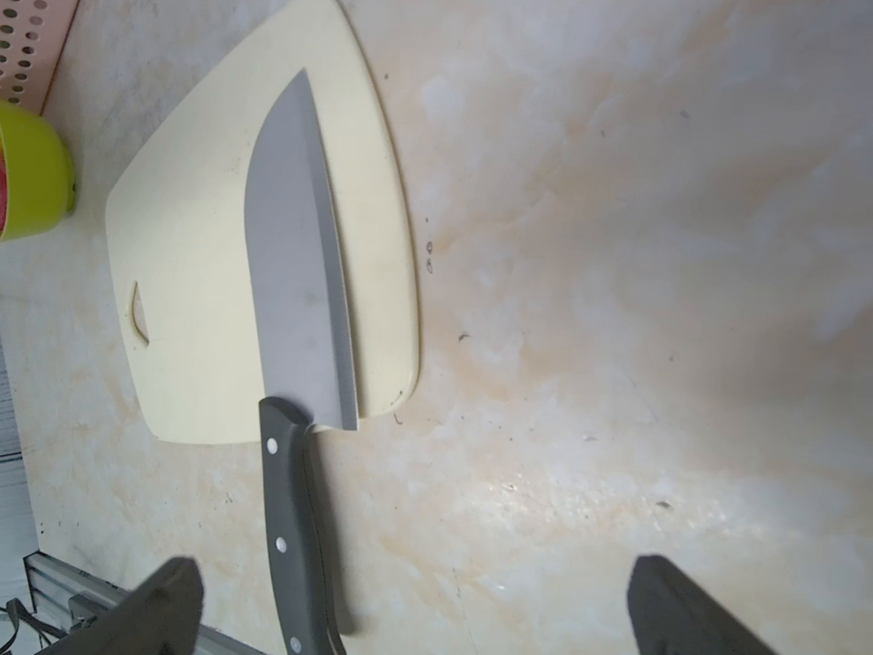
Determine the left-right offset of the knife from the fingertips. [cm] 6.1 centimeters left
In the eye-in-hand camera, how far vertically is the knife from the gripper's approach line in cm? 0.8 centimeters up
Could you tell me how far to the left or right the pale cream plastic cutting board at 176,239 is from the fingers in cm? 16.0 centimeters left
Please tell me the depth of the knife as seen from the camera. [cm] 22.2 centimeters
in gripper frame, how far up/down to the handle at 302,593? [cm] 12.9 centimeters down
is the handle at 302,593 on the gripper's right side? Nope
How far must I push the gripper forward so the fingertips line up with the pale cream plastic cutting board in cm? 21.8 centimeters
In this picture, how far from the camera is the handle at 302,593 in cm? 21.7 centimeters
